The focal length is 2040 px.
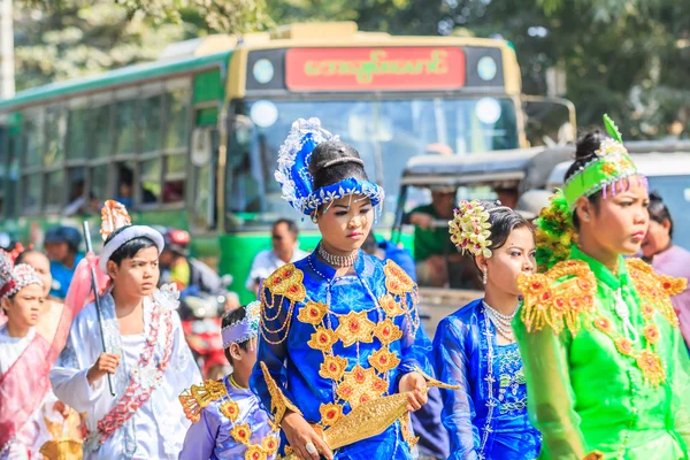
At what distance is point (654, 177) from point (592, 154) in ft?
23.8

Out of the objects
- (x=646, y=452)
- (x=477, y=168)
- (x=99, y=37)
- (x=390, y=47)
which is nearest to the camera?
(x=646, y=452)

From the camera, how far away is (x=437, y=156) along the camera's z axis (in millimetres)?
17406

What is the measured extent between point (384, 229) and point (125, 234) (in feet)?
32.1

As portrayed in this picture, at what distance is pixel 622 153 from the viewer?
6.30 metres

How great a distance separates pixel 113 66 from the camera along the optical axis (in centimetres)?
4364

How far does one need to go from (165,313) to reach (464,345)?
246 centimetres

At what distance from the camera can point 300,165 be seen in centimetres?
787

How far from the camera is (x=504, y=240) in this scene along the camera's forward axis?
8.32 metres

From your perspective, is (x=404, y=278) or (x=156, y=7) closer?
(x=404, y=278)

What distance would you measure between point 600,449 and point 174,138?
16069 mm

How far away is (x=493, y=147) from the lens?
19905mm

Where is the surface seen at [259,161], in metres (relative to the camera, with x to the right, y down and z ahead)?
(-0.81, -0.64, 19.19)

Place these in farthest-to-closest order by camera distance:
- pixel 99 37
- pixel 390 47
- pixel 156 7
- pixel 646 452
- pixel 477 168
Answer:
pixel 99 37 → pixel 390 47 → pixel 477 168 → pixel 156 7 → pixel 646 452

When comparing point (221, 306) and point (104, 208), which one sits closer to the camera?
point (104, 208)

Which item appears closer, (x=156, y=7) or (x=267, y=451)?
(x=267, y=451)

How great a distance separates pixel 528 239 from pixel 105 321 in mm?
2538

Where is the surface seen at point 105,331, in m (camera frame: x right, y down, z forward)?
(-1.17, 0.50, 9.92)

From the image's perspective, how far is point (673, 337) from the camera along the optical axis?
6497mm

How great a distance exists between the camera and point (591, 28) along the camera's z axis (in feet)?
105

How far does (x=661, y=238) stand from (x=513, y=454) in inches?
157

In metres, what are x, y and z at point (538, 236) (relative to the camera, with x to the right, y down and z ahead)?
(0.64, 0.02, 6.77)

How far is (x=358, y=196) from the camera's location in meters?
7.58
